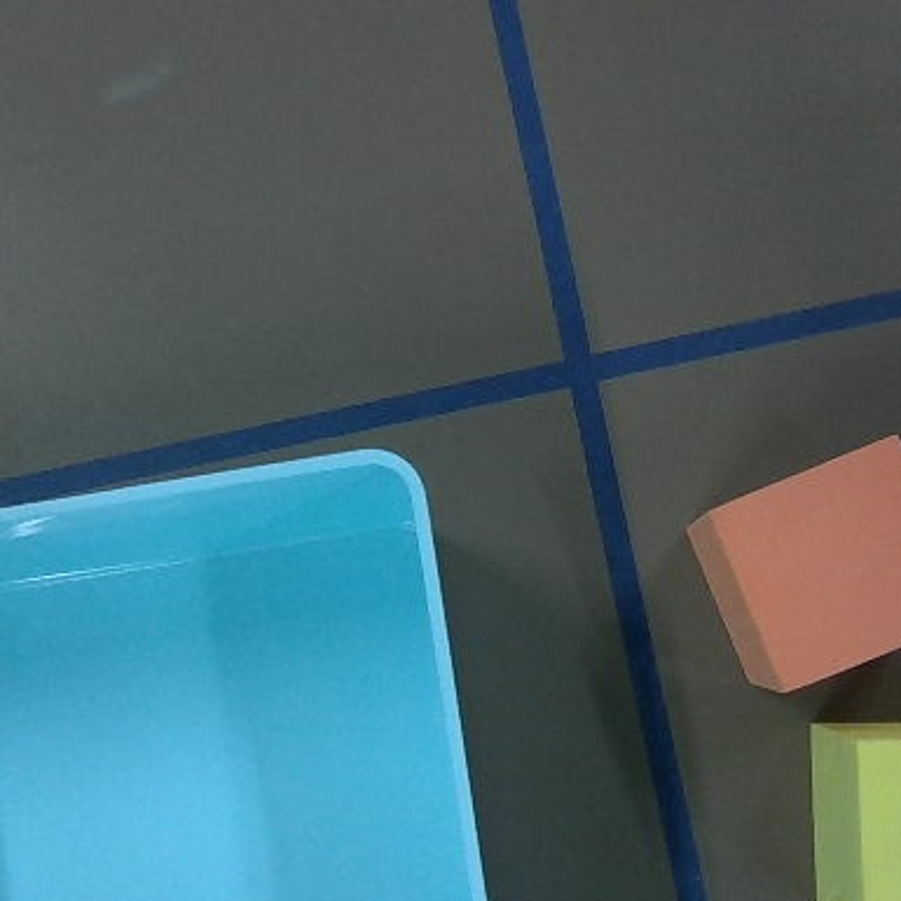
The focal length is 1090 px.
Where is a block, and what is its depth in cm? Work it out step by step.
Position in the image: (827, 567)
Endpoints: (792, 478), (866, 660)
Apparent size = sqrt((866 - 792)**2 + (660 - 478)**2) = 196 px
Real size ~ 6.1 cm
Distance from the camera = focal length * real size / apparent size = 1090 * 6.1 / 196 = 33.9 cm
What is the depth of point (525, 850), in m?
0.394
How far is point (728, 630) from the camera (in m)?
0.390
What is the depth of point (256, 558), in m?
0.403
